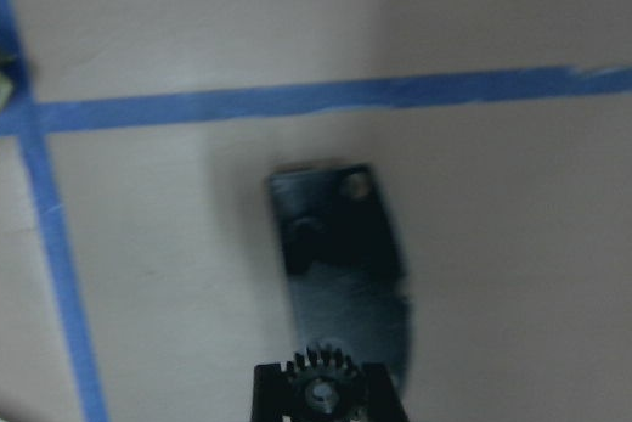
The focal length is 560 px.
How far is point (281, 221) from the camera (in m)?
0.183
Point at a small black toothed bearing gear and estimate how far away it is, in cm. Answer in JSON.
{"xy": [326, 382], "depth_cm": 14.3}
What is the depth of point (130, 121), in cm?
17.5
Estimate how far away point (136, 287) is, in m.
0.194
